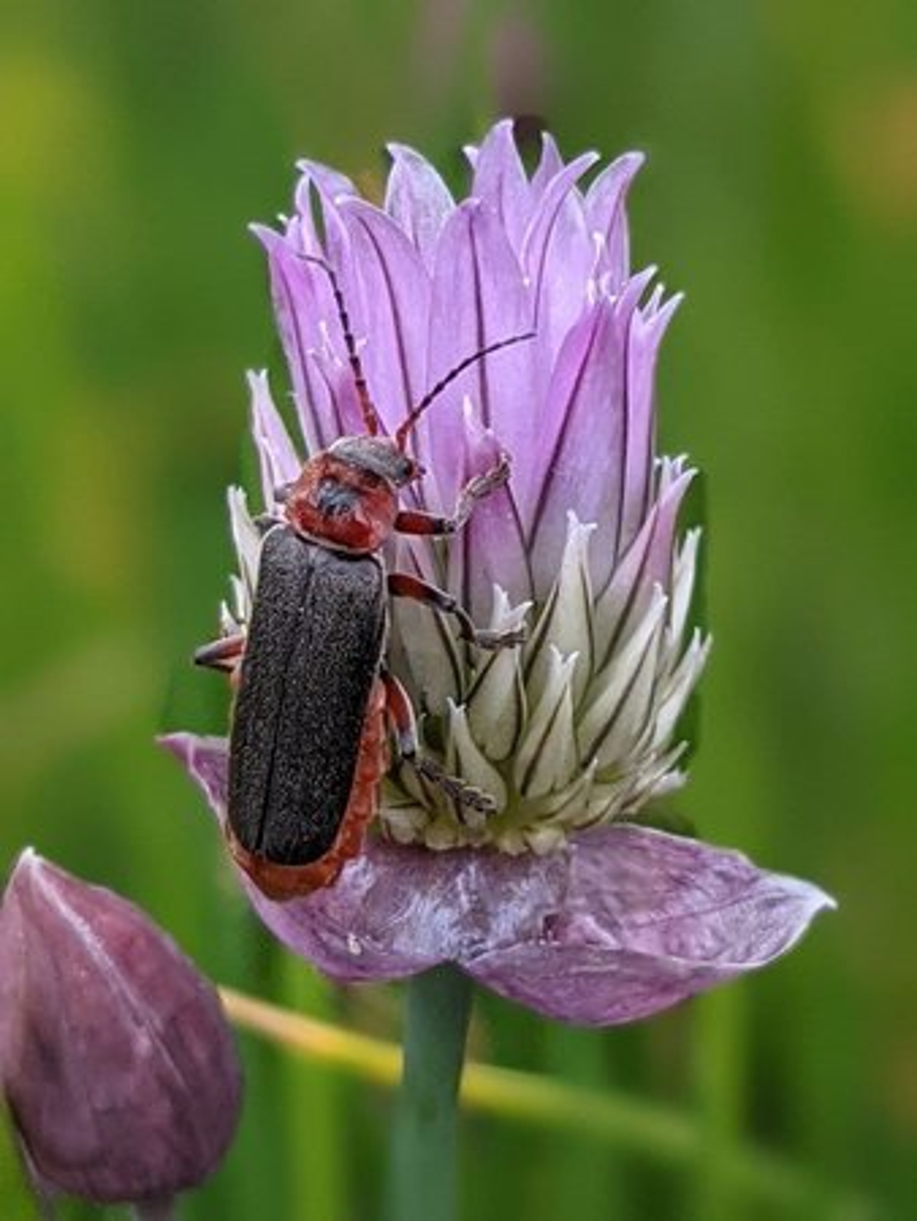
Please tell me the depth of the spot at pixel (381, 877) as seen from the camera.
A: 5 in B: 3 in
A

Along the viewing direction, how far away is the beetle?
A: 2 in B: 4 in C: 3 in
B

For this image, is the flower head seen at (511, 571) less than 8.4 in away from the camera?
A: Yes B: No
A

